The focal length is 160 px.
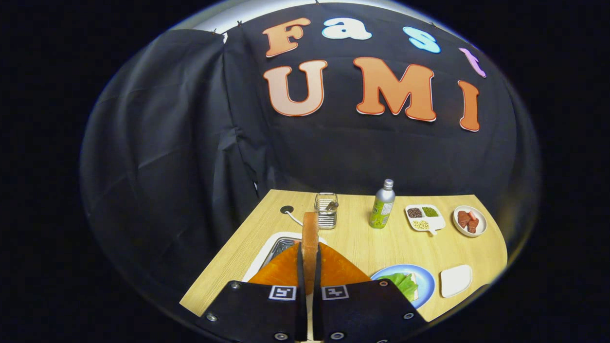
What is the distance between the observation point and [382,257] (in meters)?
0.35

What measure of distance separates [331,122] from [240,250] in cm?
66.8

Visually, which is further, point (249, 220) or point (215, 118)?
point (215, 118)

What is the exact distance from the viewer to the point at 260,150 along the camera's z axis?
2.941 ft

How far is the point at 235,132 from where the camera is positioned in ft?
2.62

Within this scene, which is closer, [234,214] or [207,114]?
[207,114]

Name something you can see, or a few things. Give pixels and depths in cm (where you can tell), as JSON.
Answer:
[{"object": "divided dish", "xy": [424, 218], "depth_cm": 44.8}, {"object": "metallic bottle", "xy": [382, 205], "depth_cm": 42.9}, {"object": "blue plate", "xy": [424, 284]}, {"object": "wire basket", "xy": [326, 211]}, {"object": "leafy greens", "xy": [403, 284], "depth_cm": 22.7}, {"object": "pale wood-grain counter", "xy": [354, 245], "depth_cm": 41.2}]

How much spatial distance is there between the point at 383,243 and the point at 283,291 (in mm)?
466

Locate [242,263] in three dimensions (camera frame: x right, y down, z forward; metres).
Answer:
(-0.174, 0.289, 0.345)

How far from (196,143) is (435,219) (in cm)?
108.3

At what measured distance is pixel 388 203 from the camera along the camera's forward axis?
41.8cm

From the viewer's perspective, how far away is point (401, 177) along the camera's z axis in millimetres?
669

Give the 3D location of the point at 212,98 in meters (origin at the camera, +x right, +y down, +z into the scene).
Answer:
(-0.470, -0.430, 0.628)

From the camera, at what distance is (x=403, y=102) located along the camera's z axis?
0.51 m

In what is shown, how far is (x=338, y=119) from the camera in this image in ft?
2.15

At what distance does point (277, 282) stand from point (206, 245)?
873 millimetres

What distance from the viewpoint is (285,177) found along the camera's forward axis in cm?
92.6

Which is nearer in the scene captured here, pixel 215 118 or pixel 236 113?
pixel 215 118
